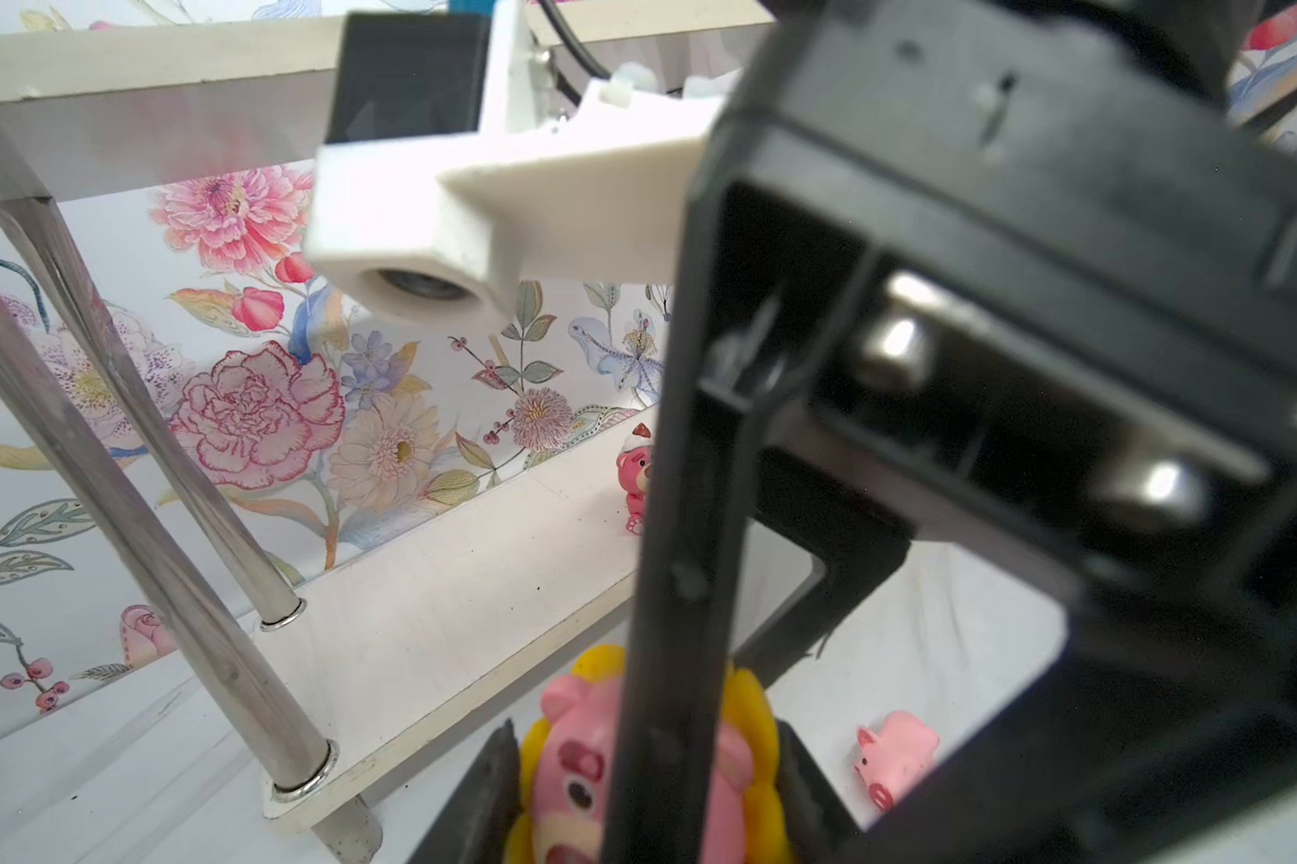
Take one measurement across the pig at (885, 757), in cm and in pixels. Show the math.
Real span ≈ 4.1 cm
Edge pixels: (862, 781), (922, 721)
Span in the image = √((922 − 862)² + (781 − 721)²) = 85 px
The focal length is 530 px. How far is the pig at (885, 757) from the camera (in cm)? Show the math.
Depth = focal length × real span ÷ span in the image = 530 × 4.1 ÷ 85 = 25.6 cm
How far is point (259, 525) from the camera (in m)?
0.557
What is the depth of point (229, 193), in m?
0.488
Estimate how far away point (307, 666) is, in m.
0.335
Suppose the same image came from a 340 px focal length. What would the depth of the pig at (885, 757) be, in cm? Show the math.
Depth = focal length × real span ÷ span in the image = 340 × 4.1 ÷ 85 = 16.4 cm
